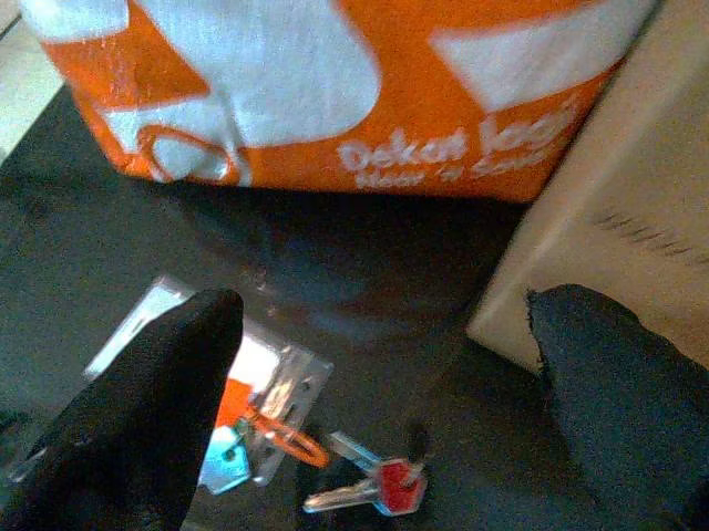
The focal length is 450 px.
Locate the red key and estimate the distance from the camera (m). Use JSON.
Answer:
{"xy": [388, 485], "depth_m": 0.173}

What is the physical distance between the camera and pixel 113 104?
0.187 meters

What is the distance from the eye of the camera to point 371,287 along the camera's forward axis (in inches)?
8.18

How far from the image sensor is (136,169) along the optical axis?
0.224m

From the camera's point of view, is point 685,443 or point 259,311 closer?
point 685,443

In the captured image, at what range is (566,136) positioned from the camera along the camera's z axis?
155 millimetres

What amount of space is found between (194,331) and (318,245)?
0.142m

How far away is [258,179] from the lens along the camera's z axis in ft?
0.673

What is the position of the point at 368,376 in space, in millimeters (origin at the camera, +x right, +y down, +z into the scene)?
(6, 49, 190)

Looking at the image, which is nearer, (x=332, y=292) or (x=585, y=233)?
(x=585, y=233)

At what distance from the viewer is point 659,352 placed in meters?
0.071

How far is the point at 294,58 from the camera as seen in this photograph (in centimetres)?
13.9

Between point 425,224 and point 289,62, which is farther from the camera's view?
point 425,224

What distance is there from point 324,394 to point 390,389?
2.8 cm

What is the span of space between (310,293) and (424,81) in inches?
4.22

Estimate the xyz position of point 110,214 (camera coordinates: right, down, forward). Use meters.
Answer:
(-0.123, -0.023, 0.225)

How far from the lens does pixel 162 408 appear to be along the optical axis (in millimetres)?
64

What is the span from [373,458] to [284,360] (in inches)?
2.15
